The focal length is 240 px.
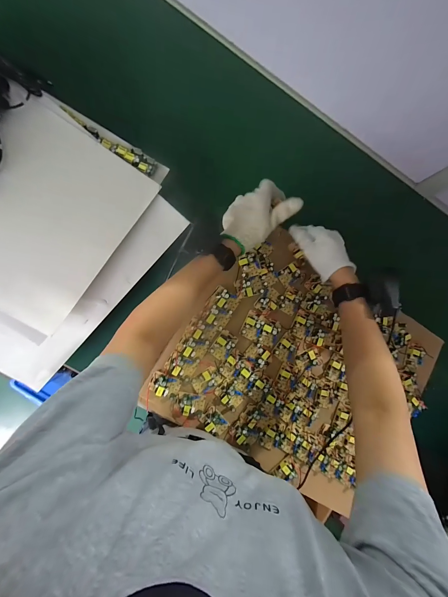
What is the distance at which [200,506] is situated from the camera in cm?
22.2

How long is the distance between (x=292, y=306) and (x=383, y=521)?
1.028 ft

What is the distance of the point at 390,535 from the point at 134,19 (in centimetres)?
93.6

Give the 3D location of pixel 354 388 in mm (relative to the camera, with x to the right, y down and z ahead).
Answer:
(182, 125, 339)

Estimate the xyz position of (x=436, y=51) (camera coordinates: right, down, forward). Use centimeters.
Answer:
(46.2, -53.6, 52.7)

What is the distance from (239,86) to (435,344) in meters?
0.819

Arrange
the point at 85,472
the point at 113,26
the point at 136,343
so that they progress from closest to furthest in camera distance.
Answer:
1. the point at 85,472
2. the point at 136,343
3. the point at 113,26

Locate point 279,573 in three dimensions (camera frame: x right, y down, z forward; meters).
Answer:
(0.043, 0.211, 0.187)

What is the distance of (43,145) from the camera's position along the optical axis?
42.7cm

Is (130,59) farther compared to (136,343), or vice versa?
(130,59)

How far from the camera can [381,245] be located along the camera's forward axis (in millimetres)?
695

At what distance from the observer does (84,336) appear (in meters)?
0.448

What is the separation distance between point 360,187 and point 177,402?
2.364ft

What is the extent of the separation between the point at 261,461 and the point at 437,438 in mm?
606

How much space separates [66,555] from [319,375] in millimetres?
431

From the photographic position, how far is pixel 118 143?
473 millimetres

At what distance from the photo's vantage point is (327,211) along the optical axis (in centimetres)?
75.6

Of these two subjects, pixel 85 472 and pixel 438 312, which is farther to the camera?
pixel 438 312

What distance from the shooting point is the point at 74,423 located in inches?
8.08

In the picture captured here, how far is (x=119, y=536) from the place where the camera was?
167 millimetres

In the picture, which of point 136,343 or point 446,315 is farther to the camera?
point 446,315

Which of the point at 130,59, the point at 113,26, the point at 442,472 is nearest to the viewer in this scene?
the point at 113,26

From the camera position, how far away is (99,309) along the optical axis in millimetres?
458
